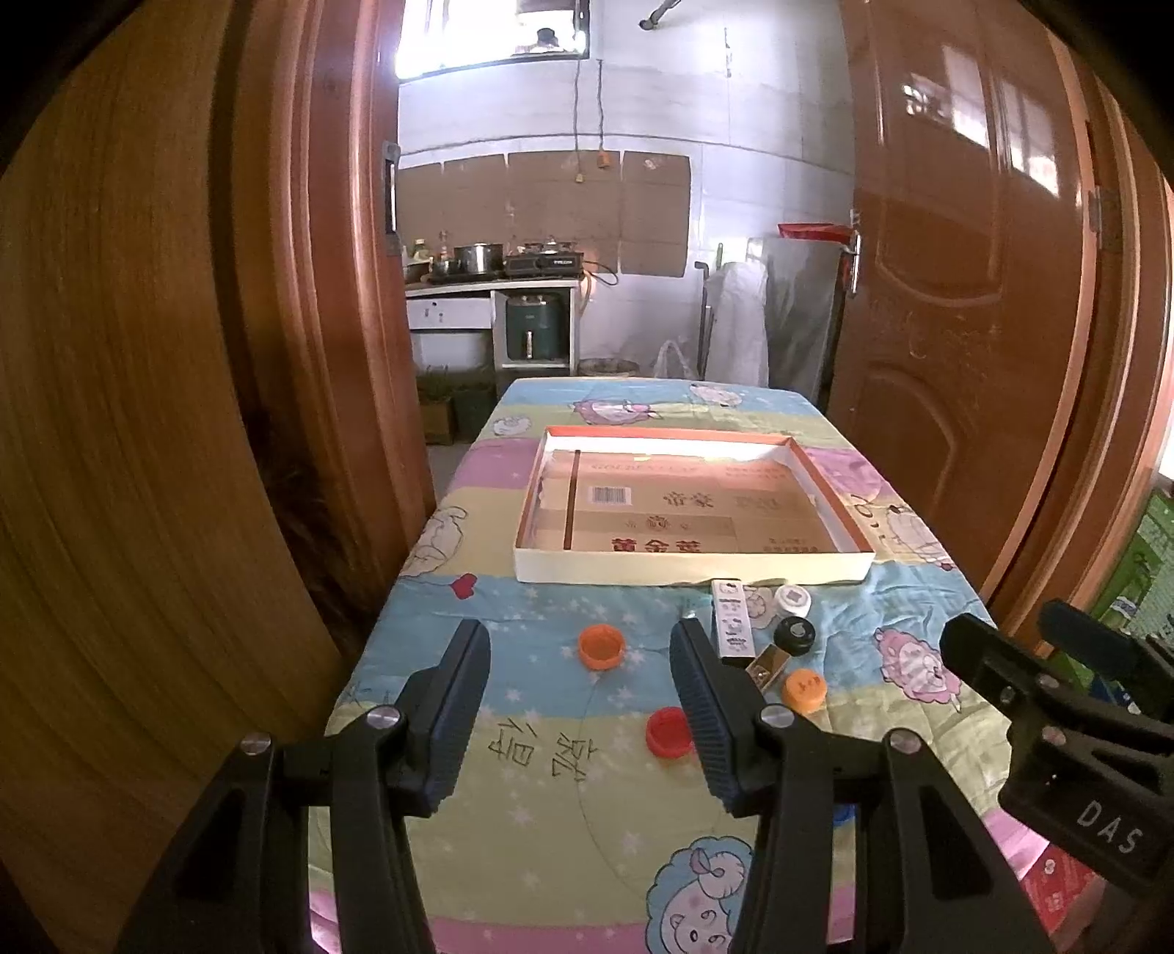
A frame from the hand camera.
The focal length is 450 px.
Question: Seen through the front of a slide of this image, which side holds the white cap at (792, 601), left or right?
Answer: Right.

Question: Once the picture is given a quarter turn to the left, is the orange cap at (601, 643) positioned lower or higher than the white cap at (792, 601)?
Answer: Lower.

